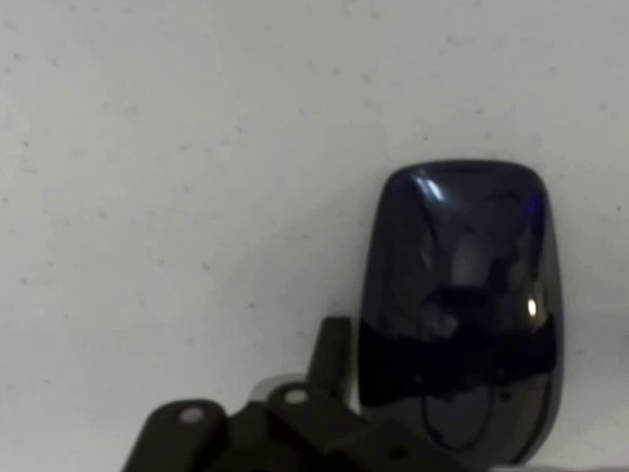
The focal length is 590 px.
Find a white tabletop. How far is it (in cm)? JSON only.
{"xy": [209, 145], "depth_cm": 13.9}
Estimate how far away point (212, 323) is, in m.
0.155
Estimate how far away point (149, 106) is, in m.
0.135
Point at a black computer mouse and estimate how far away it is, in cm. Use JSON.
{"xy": [459, 256], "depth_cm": 13.5}
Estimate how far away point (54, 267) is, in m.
0.148
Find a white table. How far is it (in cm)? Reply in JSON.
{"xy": [129, 185], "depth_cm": 14.1}
